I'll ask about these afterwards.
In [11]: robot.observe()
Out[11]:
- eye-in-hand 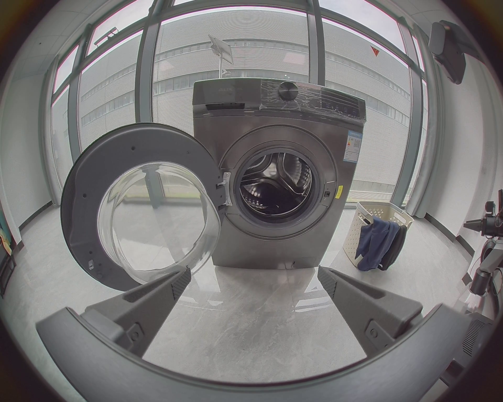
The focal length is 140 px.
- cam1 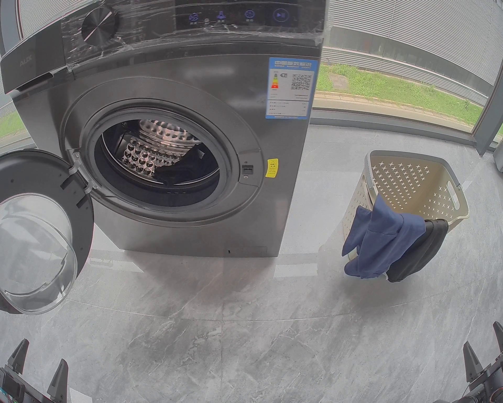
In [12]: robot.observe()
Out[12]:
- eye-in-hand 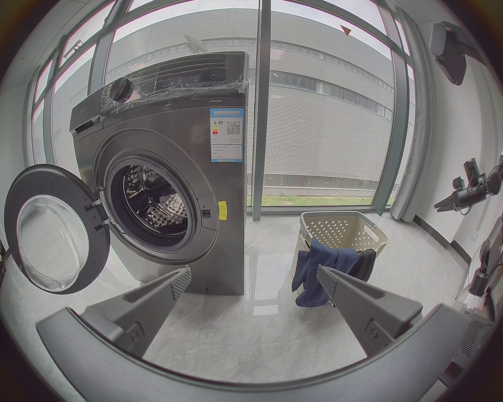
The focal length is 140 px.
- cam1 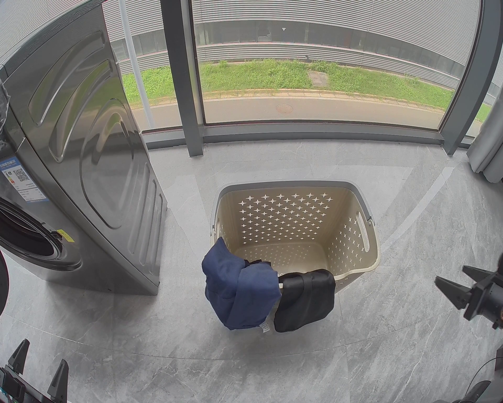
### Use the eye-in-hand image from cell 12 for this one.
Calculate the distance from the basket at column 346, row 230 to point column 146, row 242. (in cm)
Approximately 93.4 centimeters

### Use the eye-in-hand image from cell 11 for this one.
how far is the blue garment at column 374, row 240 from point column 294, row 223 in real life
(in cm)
Approximately 45.2 centimeters

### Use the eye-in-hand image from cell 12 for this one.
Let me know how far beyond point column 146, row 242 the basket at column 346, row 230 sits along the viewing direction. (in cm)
Approximately 25.0 centimeters

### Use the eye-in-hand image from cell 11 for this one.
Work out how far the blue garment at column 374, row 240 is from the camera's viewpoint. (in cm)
Approximately 52.0 centimeters

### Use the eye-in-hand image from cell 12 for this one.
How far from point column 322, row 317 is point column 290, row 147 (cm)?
Approximately 113.0 centimeters

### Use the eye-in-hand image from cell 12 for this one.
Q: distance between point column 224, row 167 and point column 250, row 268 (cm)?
Approximately 62.6 centimeters

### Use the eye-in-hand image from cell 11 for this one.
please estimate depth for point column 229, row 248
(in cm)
Approximately 62.6 centimeters

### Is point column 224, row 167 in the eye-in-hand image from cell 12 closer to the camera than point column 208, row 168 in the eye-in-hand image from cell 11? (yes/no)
Yes

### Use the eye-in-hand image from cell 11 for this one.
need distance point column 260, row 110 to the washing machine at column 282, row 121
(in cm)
Approximately 7.4 centimeters

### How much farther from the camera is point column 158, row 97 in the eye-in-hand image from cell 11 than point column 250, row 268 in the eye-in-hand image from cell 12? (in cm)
19.8 centimeters

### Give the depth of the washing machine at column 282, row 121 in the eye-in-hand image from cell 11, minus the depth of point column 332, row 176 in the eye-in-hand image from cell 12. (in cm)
-80.5 centimeters

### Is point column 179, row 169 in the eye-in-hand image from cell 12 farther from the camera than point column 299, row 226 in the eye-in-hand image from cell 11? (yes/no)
No

